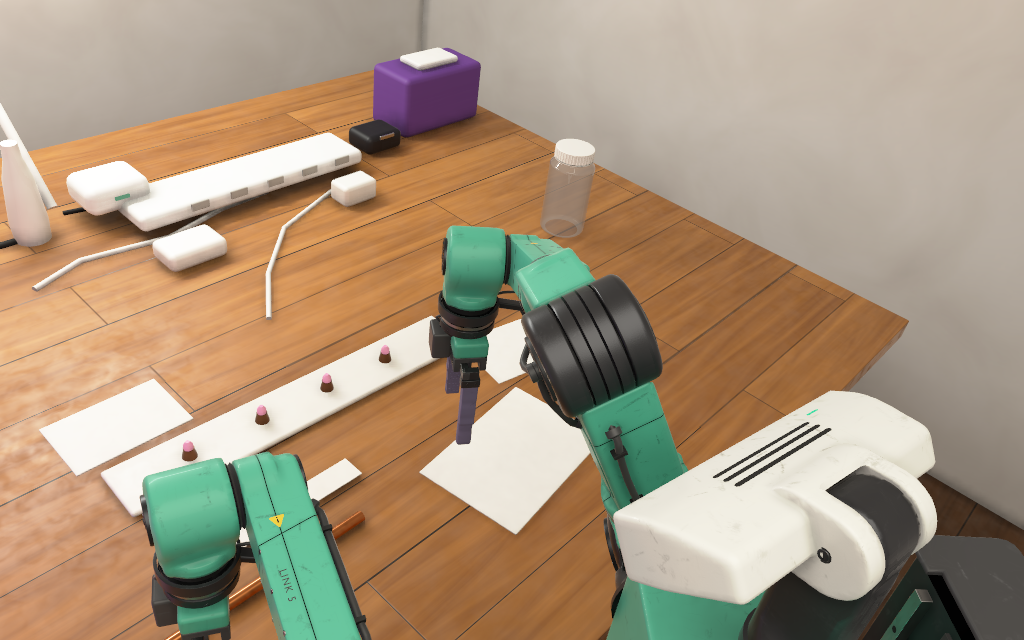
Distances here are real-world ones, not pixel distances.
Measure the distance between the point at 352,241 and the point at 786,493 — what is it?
1381 millimetres

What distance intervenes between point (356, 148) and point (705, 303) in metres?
0.893

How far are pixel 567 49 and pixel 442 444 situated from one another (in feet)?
6.127

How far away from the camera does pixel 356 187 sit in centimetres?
182.4

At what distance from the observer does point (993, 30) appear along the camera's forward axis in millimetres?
1922

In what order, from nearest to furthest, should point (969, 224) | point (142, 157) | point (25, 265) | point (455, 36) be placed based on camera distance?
1. point (25, 265)
2. point (142, 157)
3. point (969, 224)
4. point (455, 36)

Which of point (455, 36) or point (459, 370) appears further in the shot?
point (455, 36)

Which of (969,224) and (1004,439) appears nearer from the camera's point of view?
(969,224)

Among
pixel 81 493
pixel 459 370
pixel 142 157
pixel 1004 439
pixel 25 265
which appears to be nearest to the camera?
pixel 459 370

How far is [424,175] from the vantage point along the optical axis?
78.85 inches

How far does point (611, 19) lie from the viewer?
102.94 inches

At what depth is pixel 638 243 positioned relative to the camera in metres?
1.870

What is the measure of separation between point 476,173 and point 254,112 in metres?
0.627

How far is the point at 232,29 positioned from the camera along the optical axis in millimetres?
2621

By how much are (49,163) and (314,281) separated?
2.416 feet

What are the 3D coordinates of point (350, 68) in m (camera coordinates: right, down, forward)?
(-0.597, -0.929, 3.049)

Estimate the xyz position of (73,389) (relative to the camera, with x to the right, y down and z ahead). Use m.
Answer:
(-0.691, 0.109, 1.299)

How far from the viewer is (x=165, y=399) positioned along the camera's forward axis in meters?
1.302

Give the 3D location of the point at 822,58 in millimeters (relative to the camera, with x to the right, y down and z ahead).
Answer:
(833, -702, 2213)

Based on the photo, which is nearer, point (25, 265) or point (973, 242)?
point (25, 265)

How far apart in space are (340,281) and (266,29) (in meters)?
1.482

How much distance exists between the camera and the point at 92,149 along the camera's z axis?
1.907 m

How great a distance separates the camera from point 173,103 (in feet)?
8.514
